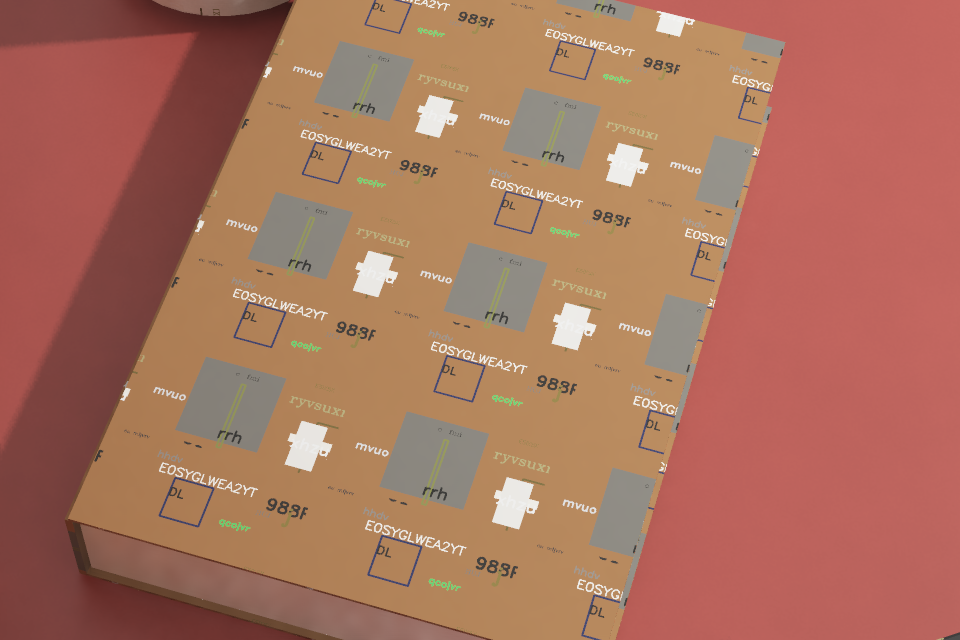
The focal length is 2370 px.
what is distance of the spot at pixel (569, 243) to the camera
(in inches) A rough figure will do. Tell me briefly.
Looks like 24 inches.
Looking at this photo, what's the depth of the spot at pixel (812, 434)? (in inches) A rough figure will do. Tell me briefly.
Roughly 24 inches.
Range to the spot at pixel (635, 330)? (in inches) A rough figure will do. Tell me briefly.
About 23 inches from the camera.
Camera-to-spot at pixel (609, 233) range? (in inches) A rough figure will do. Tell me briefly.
I'd say 24 inches.
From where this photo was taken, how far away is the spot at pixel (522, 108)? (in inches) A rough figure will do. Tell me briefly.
That's 25 inches.
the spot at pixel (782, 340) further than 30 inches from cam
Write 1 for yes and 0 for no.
0
